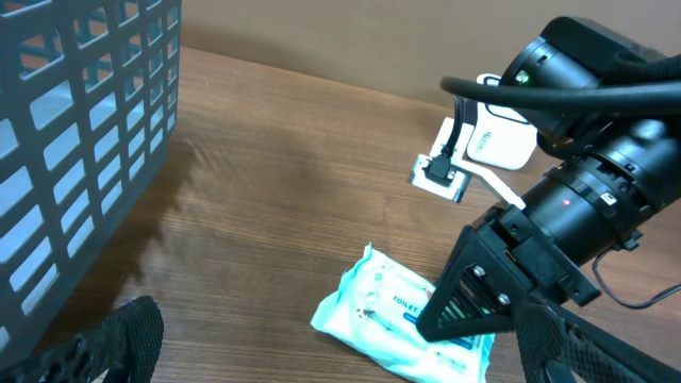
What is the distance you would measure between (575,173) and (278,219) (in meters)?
0.232

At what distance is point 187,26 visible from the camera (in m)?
0.547

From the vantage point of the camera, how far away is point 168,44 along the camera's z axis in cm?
26.6

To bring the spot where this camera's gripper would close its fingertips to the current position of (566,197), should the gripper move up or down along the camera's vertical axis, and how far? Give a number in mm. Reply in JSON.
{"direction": "up", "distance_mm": 31}

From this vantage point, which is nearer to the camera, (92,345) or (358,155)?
(92,345)

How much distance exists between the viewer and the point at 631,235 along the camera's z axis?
0.642ft

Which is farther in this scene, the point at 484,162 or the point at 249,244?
the point at 484,162

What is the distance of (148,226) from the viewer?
0.283m

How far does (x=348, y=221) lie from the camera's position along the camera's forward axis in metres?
0.341

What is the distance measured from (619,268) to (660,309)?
0.162 ft

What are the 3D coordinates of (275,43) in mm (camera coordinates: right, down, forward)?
(-108, -243, 559)

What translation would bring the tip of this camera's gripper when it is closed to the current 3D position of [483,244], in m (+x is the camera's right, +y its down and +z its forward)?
(0.085, -0.003, 0.110)

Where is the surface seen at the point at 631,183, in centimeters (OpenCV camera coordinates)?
(15.4, -0.5, 18.2)

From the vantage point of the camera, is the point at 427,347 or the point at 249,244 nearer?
the point at 427,347

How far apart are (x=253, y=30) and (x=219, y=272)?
0.429 m

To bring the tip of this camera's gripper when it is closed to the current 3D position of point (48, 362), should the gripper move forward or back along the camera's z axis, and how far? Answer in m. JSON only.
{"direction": "back", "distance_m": 0.034}

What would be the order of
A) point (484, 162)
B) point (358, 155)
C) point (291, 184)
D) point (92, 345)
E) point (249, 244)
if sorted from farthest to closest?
point (484, 162) > point (358, 155) > point (291, 184) > point (249, 244) > point (92, 345)

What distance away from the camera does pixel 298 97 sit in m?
0.515

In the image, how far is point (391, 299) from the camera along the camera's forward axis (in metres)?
0.249

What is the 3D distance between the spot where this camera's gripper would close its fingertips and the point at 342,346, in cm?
16.7

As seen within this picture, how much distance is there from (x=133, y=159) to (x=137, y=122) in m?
0.027

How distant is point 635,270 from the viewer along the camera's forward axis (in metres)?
0.385

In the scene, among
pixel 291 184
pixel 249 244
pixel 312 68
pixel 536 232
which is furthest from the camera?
pixel 312 68

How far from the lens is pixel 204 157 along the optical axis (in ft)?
1.195

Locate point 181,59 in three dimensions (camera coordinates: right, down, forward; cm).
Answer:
(-24.6, -20.4, 52.6)

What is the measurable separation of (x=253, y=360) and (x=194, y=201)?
156mm

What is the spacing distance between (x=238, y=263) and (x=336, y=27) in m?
0.417
